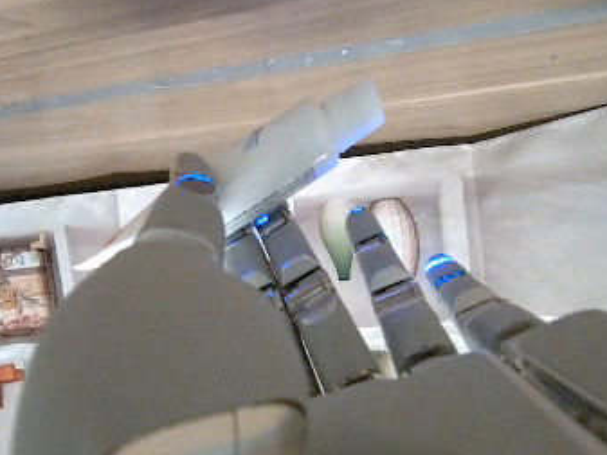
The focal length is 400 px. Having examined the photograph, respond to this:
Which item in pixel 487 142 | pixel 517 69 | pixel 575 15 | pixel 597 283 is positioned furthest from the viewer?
pixel 487 142

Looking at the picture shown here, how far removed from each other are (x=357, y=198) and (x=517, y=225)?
164mm

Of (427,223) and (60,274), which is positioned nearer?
(427,223)

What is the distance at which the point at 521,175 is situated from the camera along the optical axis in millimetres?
444

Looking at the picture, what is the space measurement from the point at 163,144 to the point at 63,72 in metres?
0.157

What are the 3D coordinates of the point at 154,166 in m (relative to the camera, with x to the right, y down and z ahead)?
(-0.177, -0.065, 0.460)

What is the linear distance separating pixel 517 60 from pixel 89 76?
277 mm

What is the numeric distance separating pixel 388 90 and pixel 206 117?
0.469 ft

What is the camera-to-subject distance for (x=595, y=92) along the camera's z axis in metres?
0.376

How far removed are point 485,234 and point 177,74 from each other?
13.81 inches

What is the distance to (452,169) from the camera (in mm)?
463

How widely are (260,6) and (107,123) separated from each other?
0.185 metres

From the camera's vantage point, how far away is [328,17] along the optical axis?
0.219 metres

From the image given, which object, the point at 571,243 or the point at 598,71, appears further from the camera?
the point at 571,243

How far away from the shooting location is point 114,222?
0.478 metres

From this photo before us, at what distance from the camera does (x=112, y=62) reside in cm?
23.2

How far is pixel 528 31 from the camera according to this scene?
0.259m

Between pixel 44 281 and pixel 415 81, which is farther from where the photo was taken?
pixel 44 281

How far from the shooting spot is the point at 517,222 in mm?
445

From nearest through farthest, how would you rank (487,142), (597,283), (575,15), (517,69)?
(575,15) < (517,69) < (597,283) < (487,142)

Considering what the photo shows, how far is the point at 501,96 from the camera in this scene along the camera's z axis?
0.360 m

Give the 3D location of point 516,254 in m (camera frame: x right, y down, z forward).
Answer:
(0.217, 0.029, 0.444)

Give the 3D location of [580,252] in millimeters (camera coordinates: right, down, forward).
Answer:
(264, 26, 420)
